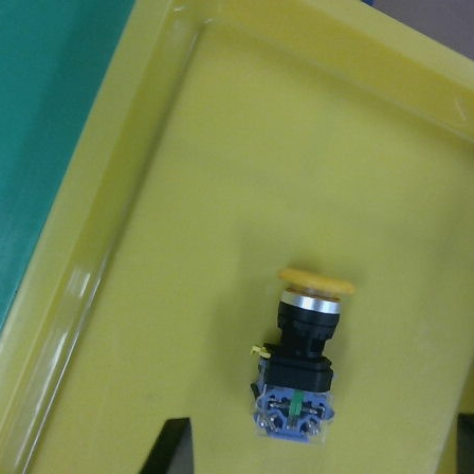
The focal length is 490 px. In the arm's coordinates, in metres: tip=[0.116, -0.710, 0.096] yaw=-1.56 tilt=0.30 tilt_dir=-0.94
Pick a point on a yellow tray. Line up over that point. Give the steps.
Yellow tray: at (263, 137)
Spot straight below the gripper: (279, 391)
Error right in the image ≈ -0.001 m
Error up in the image ≈ 0.121 m
Image right, in the arm's axes = (cos(yaw), sin(yaw)) = (cos(-1.56), sin(-1.56)) = (0.011, -1.000)
Image up, in the arm's axes = (-sin(yaw), cos(yaw)) = (1.000, 0.011)
Move = error right × image right + error up × image up = -0.001 × (0.011, -1.000) + 0.121 × (1.000, 0.011) = (0.121, 0.002) m
New position = tip + move = (0.116, -0.710) + (0.121, 0.002) = (0.237, -0.708) m
Length of the move = √(0.121² + 0.002²) = 0.121 m
Lined up before the move (within 0.02 m)? 0.121 ≥ 0.02, so no
